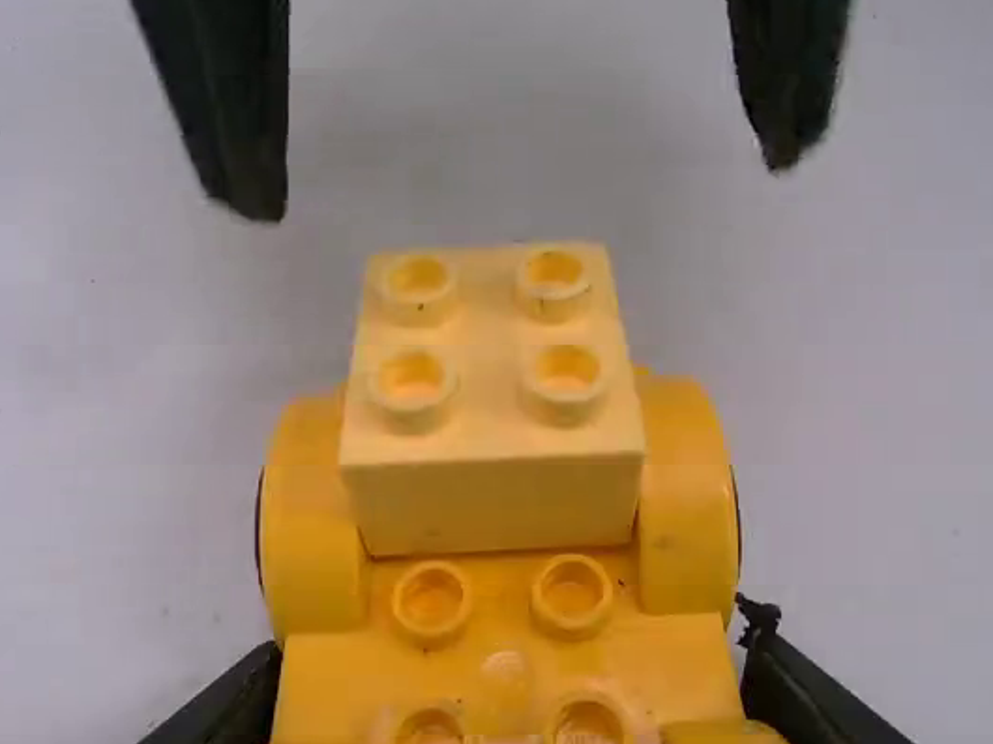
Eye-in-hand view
Compute the left/right, up/down and forward/back components of the move to the paler yellow block at (491, 499), in the hand frame. [inches] No need to be exact. Use a full sentence. Answer: Seen from the gripper's frame, the fingertips reach the paler yellow block at (491, 499) by moving 0 in to the left, 1 in up and 0 in back.
